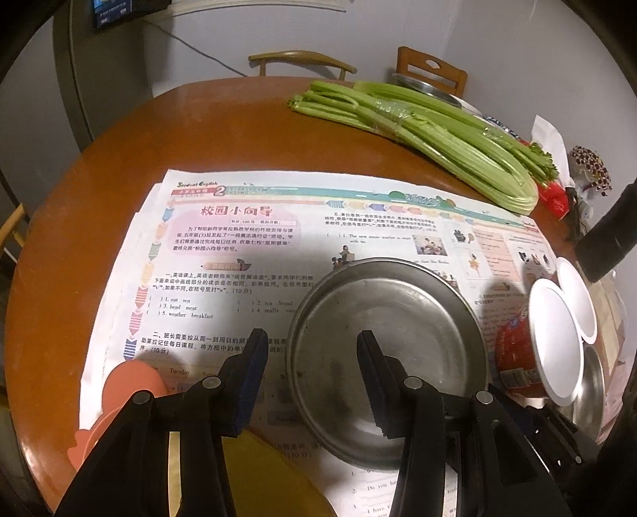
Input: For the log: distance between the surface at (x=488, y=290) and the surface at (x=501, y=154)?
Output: Roughly 21.7 centimetres
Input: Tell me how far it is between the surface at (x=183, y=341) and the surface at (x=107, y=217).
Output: Roughly 16.0 centimetres
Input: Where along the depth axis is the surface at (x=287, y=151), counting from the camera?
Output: Roughly 25.2 centimetres
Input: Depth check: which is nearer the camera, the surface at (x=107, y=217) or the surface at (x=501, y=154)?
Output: The surface at (x=107, y=217)
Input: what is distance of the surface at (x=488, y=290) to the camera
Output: Roughly 19.0 centimetres
